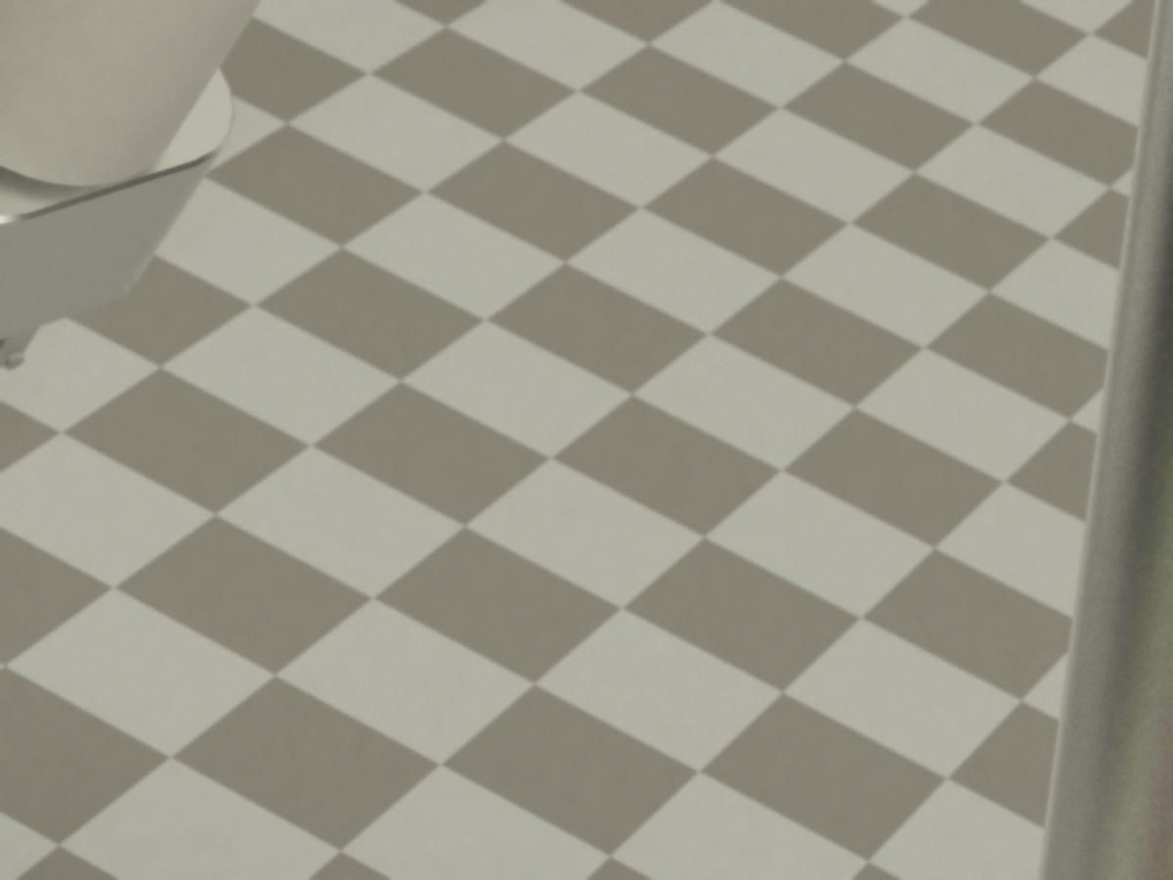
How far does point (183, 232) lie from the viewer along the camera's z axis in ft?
4.539

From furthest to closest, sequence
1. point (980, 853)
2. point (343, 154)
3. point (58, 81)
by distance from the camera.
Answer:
point (343, 154) > point (980, 853) > point (58, 81)

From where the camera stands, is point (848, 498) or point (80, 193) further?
point (848, 498)

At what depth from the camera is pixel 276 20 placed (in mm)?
1508

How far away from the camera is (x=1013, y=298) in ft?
4.842

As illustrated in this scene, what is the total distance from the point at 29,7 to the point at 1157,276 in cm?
24.2

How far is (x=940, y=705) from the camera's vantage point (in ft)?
4.185

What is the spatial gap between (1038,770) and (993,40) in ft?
1.401

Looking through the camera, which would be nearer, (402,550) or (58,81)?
(58,81)

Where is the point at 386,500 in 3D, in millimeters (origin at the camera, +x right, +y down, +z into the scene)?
(-54, 16, 1292)

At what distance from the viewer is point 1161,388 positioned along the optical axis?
73.0 centimetres

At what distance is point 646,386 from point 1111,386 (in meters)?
0.634

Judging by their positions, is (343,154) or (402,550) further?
(343,154)

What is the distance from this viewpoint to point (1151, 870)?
29.71 inches

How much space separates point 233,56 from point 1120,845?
771mm

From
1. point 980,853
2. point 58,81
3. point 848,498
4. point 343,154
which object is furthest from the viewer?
point 343,154

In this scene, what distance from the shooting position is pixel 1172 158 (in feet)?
2.364

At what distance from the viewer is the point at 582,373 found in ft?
4.506

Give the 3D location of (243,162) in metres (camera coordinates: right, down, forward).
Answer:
(-0.102, -0.082, 1.426)

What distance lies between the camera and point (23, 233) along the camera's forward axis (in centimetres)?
90.6

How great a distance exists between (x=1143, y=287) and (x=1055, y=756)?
0.286ft

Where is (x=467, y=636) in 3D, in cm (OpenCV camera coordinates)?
(-3.1, 5.1, 124.7)
